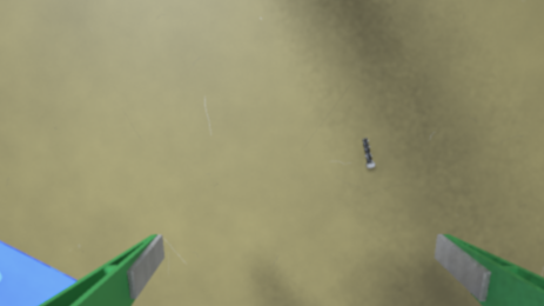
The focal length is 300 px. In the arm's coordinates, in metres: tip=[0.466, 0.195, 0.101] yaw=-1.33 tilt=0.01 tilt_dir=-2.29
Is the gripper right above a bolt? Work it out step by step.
Bolt: pixel (368, 154)
Where the gripper would land: (285, 183)
Gap right in the picture ≈ 0.054 m
Gap up in the picture ≈ 0.021 m
Picture right, in the arm's axes = (cos(yaw), sin(yaw)) = (cos(-1.33), sin(-1.33)) = (0.238, -0.971)
Picture up, in the arm's axes = (-sin(yaw), cos(yaw)) = (0.971, 0.238)
Move = gap right × picture right + gap up × picture up = 0.054 × (0.238, -0.971) + 0.021 × (0.971, 0.238) = (0.033, -0.047) m
Target = tip + move = (0.466, 0.195) + (0.033, -0.047) = (0.499, 0.148) m
Length of the move = √(0.033² + (-0.047)²) = 0.057 m
Lined up (within 0.02 m)? 0.057 ≥ 0.02, so no
